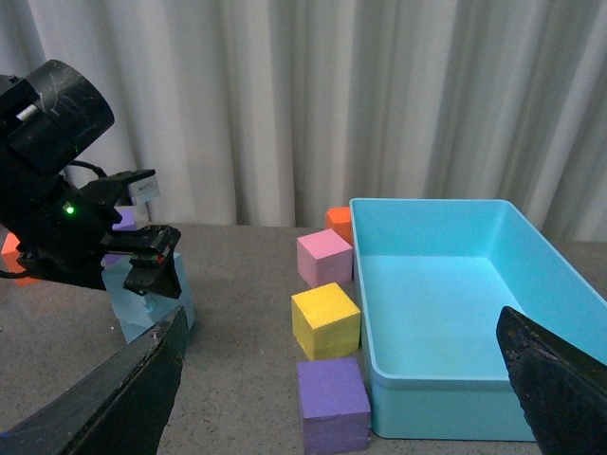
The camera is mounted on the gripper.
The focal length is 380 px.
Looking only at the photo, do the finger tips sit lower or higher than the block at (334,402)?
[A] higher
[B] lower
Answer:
[A] higher
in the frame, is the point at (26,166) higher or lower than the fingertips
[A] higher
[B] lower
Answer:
[A] higher
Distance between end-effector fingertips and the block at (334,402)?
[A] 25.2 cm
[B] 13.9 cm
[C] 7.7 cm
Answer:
[A] 25.2 cm
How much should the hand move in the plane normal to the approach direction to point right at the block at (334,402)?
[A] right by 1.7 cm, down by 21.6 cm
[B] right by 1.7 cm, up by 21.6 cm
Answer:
[A] right by 1.7 cm, down by 21.6 cm
